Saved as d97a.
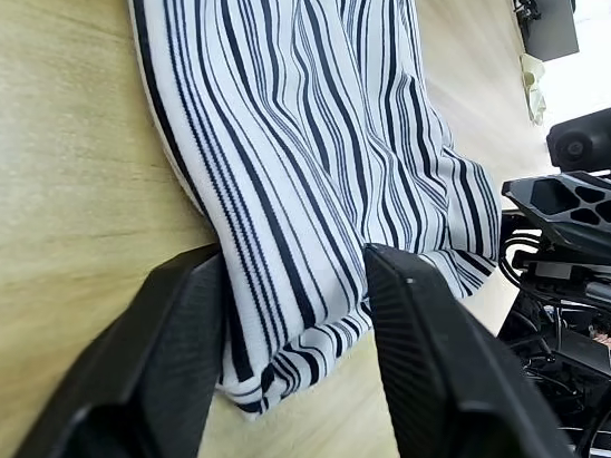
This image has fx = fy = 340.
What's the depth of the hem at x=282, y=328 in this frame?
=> Approximately 0.091 m.
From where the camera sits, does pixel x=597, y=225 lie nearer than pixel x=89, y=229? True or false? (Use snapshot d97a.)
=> False.
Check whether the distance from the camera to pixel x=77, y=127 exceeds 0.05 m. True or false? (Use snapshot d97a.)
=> True.
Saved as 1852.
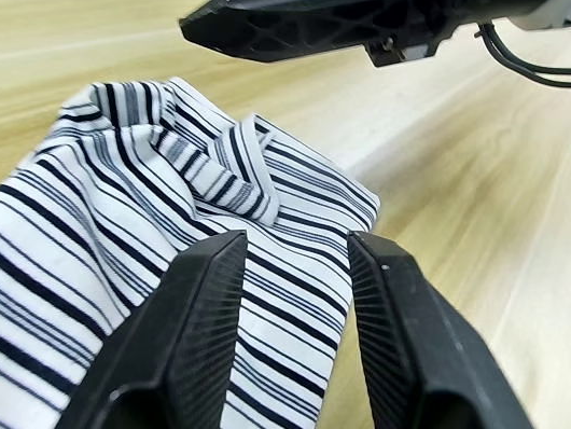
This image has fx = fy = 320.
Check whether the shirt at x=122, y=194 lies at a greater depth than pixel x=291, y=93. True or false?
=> False.
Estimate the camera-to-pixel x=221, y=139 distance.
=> Close to 0.196 m.
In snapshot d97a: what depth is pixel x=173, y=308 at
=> It's roughly 0.067 m from the lens.
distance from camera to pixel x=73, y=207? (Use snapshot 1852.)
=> 0.152 m, roughly.
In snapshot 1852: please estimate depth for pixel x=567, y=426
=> It's roughly 0.181 m from the lens.
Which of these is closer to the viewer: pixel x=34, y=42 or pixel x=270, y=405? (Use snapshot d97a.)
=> That's pixel x=34, y=42.
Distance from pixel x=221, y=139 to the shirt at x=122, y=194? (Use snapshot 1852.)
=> approx 0.062 m
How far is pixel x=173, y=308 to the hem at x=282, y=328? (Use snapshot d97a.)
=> Somewhere around 0.034 m.
